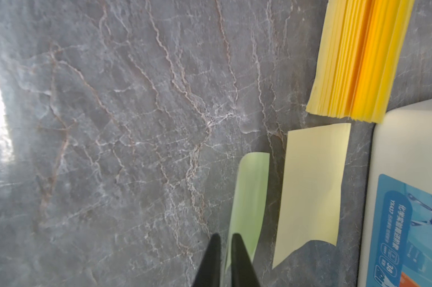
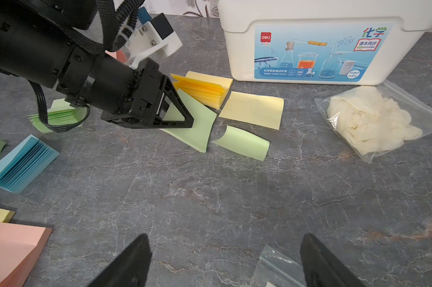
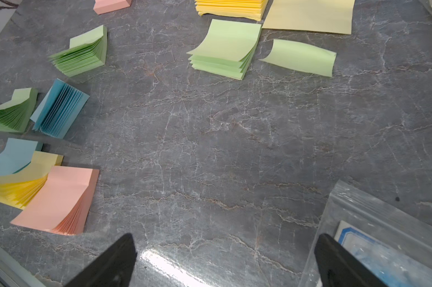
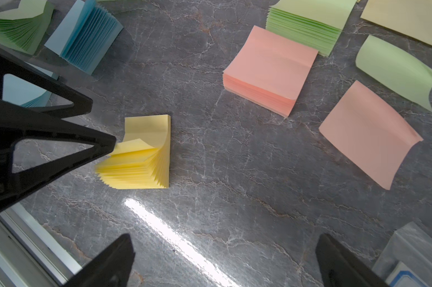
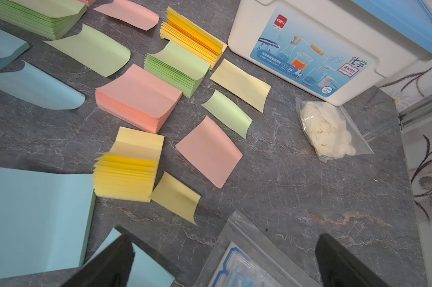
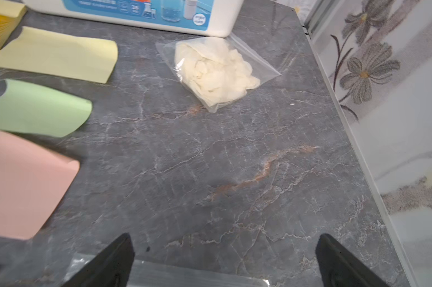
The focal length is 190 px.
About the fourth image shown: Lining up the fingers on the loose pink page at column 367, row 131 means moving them 140 mm right and 11 mm up.
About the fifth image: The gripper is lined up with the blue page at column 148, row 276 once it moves 75 mm left and 108 mm down.
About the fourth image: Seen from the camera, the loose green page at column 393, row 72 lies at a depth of 194 mm.
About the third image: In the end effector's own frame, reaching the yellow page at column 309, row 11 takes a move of 112 mm right, 118 mm up and 232 mm forward.
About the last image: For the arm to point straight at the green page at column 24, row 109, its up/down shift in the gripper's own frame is 30 mm up.
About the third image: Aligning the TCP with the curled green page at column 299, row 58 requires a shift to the right.
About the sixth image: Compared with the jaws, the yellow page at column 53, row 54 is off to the left.
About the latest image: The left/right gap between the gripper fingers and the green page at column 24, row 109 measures 196 mm left.
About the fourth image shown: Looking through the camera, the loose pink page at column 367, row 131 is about 185 mm away.
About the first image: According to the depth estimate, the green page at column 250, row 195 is 135 mm from the camera.
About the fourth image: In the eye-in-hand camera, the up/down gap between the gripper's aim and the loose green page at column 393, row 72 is 59 mm up.
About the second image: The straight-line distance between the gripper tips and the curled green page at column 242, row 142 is 215 mm.
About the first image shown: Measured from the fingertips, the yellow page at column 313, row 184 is 98 mm away.
